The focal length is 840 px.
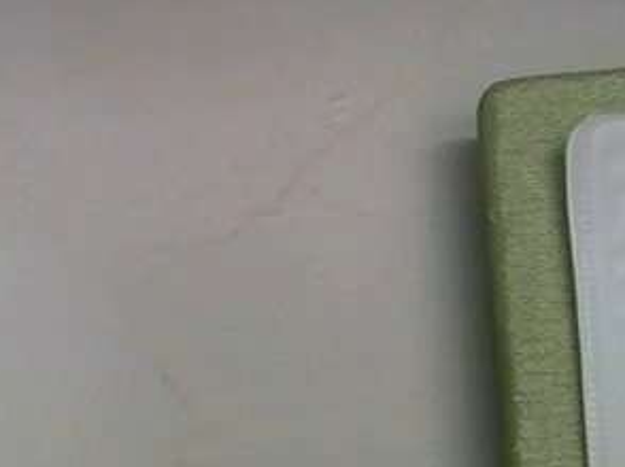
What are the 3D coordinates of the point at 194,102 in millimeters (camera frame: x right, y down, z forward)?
(-15, -17, 108)

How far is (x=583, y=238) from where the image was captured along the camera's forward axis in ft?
0.359

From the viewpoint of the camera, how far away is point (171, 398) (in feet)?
0.340

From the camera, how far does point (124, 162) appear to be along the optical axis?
0.105 meters

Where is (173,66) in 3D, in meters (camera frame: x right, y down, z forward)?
(-0.018, -0.022, 0.108)

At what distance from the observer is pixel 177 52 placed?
0.108 meters

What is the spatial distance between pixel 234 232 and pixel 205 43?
2.5cm

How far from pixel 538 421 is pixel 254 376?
0.117 ft

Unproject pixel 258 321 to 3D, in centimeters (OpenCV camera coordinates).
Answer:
(-0.7, 1.1, 10.6)

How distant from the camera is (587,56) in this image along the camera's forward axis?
116mm

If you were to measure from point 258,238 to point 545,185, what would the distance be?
0.036 metres

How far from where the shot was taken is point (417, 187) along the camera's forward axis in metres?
0.111

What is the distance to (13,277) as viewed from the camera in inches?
4.01

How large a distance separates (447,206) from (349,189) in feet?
0.042

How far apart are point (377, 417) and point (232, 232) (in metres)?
0.030

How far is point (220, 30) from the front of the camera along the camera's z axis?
109 mm

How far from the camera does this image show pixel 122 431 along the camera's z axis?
0.102 m
